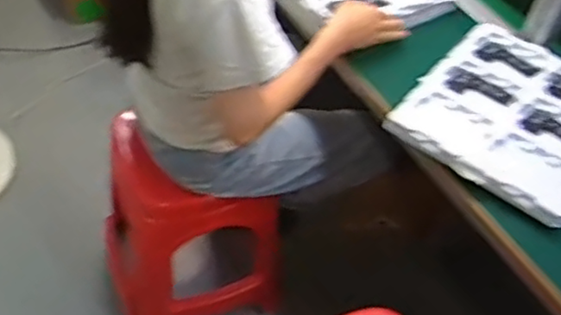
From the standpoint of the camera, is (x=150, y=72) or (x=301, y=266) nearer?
(x=150, y=72)

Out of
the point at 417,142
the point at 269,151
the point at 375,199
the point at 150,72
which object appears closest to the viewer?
the point at 417,142

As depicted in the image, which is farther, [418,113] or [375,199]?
[375,199]

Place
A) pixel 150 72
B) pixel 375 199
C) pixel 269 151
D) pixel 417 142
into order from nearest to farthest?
1. pixel 417 142
2. pixel 150 72
3. pixel 269 151
4. pixel 375 199

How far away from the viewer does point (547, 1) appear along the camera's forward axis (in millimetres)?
1162

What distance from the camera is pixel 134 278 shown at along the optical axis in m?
1.42

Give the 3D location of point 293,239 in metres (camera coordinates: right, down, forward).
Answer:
(0.029, 0.198, 1.565)

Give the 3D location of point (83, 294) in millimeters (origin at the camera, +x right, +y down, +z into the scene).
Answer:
(-505, 351, 1621)

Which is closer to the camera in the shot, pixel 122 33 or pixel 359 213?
pixel 122 33

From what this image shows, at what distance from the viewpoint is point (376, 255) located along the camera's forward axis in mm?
1618

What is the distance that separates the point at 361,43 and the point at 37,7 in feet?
4.80

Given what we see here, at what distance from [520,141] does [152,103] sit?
60.7 cm

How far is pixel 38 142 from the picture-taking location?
1.68 m

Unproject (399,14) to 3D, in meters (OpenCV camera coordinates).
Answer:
(0.210, -0.255, 1.165)

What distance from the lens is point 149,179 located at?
4.084 ft

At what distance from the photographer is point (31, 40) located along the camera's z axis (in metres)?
2.09

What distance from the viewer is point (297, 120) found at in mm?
1237

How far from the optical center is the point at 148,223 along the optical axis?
126.2cm

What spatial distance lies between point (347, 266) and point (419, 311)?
0.23 m

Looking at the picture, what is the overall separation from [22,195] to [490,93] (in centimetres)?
118.8

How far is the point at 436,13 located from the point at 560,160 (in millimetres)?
390

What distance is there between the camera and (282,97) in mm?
1057

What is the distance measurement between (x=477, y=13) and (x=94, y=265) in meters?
1.09
